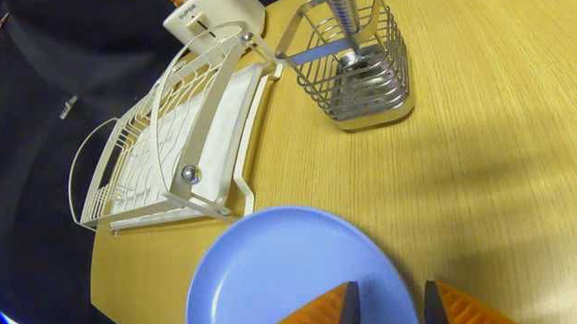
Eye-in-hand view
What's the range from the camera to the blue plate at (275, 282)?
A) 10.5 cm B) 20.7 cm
B)
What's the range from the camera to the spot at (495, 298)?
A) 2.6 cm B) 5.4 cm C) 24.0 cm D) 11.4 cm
D)
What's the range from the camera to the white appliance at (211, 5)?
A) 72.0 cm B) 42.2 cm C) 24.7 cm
B)
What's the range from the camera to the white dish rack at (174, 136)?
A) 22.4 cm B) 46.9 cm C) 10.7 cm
B)
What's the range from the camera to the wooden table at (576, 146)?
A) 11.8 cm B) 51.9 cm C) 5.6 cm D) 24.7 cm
A)
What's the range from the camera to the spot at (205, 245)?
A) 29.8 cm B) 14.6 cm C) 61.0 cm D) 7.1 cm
A)
